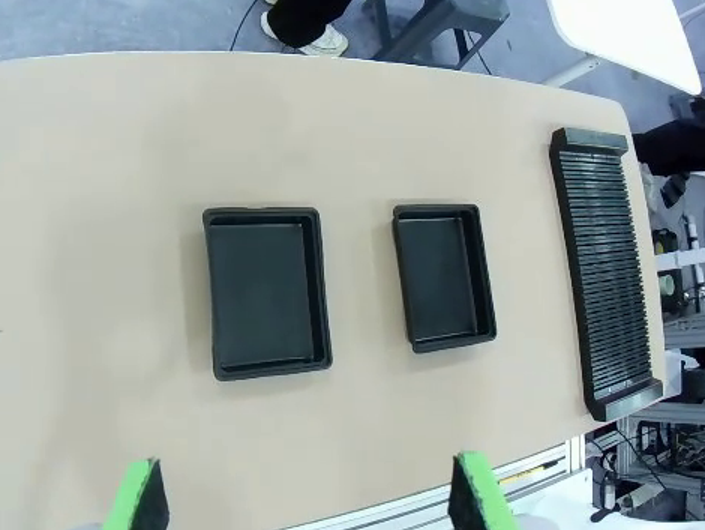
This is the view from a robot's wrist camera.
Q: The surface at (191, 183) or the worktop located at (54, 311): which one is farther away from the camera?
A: surface at (191, 183)
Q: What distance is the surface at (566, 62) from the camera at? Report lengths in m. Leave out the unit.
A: 2.283
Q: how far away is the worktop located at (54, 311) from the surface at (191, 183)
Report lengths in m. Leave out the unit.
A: 0.214
